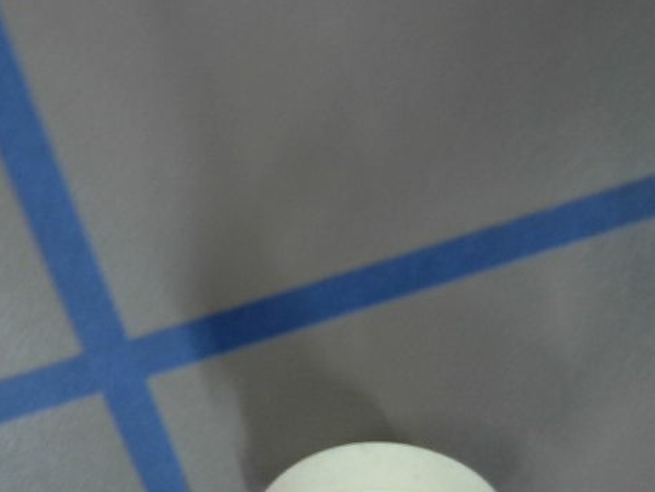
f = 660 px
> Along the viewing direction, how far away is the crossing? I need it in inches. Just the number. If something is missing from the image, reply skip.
6.4
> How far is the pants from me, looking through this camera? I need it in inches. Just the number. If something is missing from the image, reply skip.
skip
